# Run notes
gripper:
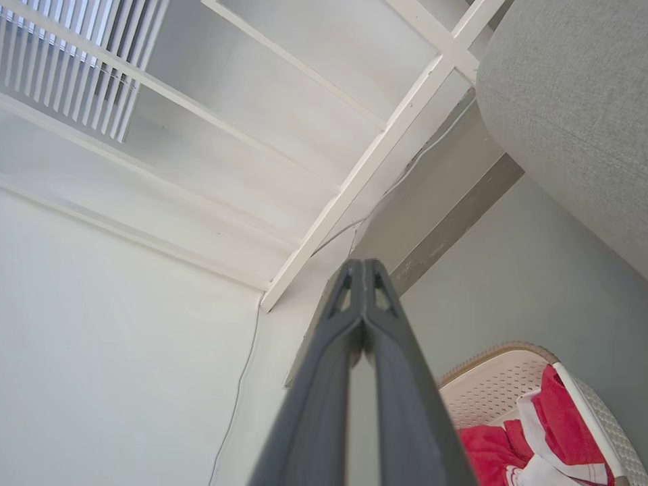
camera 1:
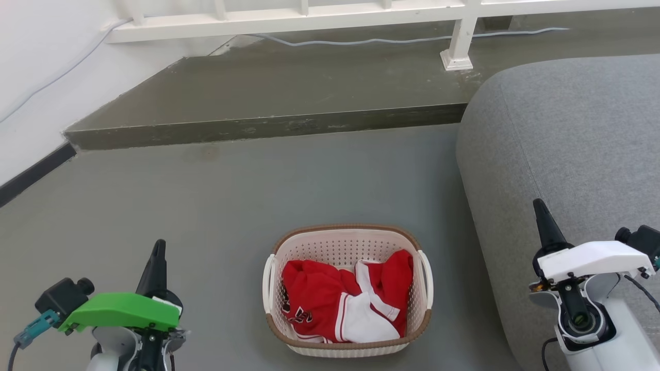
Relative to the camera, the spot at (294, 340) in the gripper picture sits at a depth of 107.5 cm.
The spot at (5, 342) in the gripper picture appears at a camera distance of 78.9 cm.
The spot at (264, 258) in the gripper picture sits 105.1 cm from the camera.
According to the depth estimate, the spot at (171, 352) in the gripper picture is 93.6 cm from the camera.
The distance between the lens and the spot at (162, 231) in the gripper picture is 94.1 cm.
